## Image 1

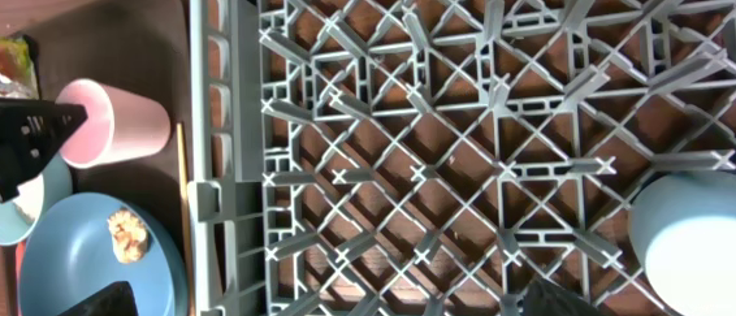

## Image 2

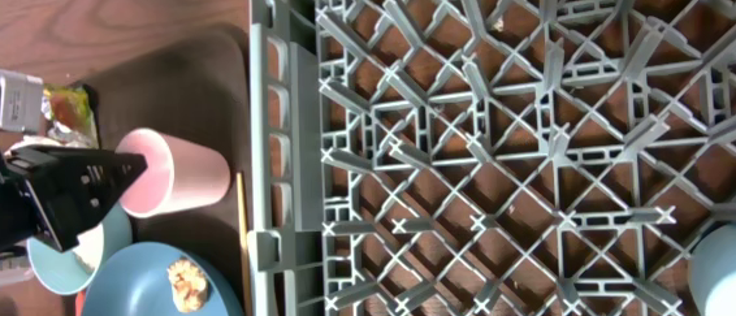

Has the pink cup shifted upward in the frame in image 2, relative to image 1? No
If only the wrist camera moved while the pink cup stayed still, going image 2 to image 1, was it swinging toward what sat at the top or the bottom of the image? The bottom
